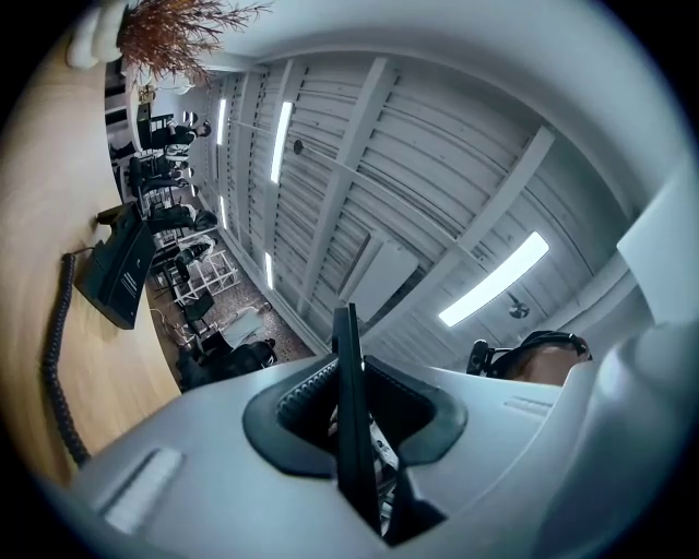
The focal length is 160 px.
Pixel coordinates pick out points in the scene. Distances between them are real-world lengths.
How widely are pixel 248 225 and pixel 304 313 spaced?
136.80 inches

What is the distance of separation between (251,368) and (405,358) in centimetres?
290.7

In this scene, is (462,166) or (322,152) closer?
(462,166)

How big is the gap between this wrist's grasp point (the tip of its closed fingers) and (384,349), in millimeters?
3636

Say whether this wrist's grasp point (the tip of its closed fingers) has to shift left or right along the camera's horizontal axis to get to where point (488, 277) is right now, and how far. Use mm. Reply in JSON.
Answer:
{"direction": "right", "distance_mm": 1204}

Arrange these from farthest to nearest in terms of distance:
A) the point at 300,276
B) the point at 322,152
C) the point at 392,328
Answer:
1. the point at 300,276
2. the point at 392,328
3. the point at 322,152

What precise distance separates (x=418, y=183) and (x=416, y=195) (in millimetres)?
145

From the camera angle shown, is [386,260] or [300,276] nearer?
[386,260]

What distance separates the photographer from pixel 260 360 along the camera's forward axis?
121.7 centimetres

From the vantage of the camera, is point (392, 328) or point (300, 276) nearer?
point (392, 328)

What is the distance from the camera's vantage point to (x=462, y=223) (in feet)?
5.206

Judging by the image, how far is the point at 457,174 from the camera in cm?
139.4

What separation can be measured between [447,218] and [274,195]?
3.406 metres

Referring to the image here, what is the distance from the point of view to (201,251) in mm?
2687

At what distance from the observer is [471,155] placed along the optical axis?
1.212 m

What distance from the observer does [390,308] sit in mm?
2769

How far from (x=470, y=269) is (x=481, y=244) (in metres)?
0.343

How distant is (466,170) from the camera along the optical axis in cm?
131.5

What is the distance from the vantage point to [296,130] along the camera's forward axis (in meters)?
2.269

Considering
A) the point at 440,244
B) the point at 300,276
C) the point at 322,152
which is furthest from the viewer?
the point at 300,276

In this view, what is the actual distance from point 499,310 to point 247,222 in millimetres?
6469

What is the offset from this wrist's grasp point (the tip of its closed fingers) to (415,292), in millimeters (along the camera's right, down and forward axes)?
(860, 127, 1909)

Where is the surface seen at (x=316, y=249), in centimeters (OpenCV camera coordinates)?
(-56.6, -50.6, 283.1)

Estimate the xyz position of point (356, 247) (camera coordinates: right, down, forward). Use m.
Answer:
(0.137, -0.510, 2.666)

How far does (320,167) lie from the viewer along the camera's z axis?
2.370 metres

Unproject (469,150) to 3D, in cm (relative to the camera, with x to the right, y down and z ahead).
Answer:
(124.2, -132.0, 119.4)

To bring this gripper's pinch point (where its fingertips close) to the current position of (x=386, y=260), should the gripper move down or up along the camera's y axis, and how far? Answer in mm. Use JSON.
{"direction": "up", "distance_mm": 282}
